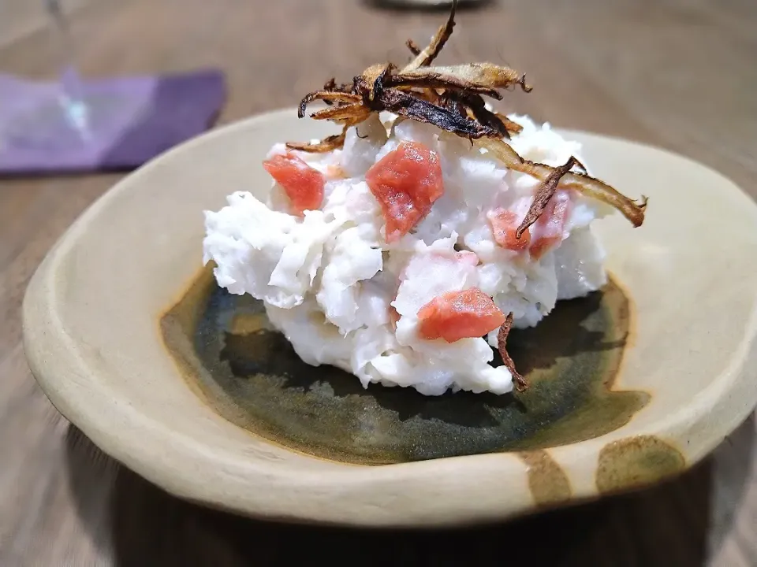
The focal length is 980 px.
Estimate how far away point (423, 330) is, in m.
0.184
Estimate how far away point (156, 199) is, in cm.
22.8
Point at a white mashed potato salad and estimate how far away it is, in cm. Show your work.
Location: (412, 266)
Endpoints: (204, 260), (602, 250)
Apparent size = sqrt((602 - 204)^2 + (260 - 250)^2) = 398 px
Actual size: about 7.8 cm
Distance from the camera = focal length * actual size / apparent size = 980 * 7.8 / 398 = 19.2 cm
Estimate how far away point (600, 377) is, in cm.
19.4
